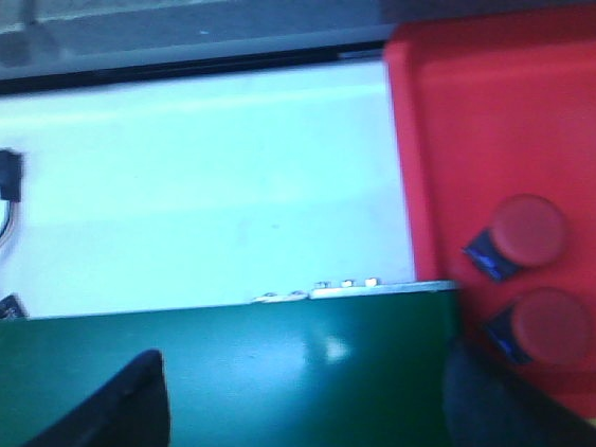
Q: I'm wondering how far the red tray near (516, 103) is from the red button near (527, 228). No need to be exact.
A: Approximately 13 cm.
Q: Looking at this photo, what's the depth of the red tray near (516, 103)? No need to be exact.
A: Approximately 36 cm.
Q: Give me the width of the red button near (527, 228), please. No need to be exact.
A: Approximately 4 cm.
